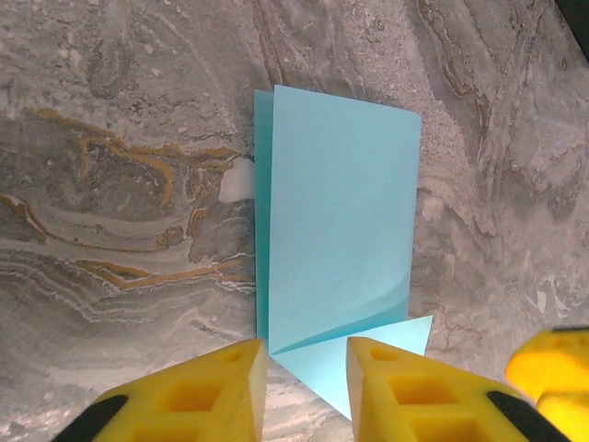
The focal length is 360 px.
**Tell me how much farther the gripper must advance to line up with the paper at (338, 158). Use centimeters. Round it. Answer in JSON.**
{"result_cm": 9}

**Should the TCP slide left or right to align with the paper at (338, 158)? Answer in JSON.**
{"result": "right"}

